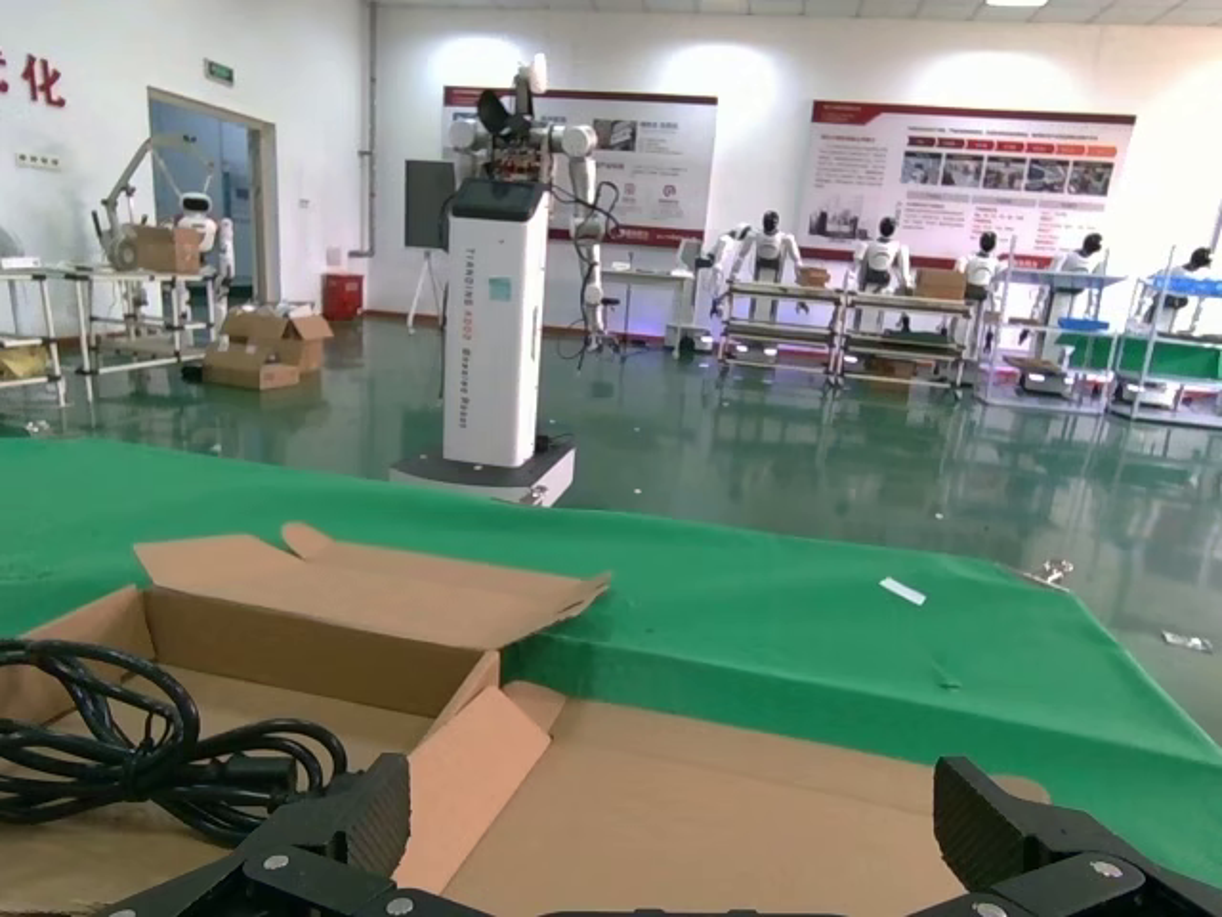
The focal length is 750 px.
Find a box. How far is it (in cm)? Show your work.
Location: (936, 285)
Edge pixels: (918, 282), (965, 286)
Size in pixels = √((965 − 918)² + (286 − 282)²) = 47 px
Actual size ≈ 34.0 cm
Distance from the camera = focal length × actual size / size in pixels = 750 × 34.0 / 47 = 542.6 cm
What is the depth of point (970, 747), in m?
0.462
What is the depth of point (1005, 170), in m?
5.770
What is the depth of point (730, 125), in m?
6.057
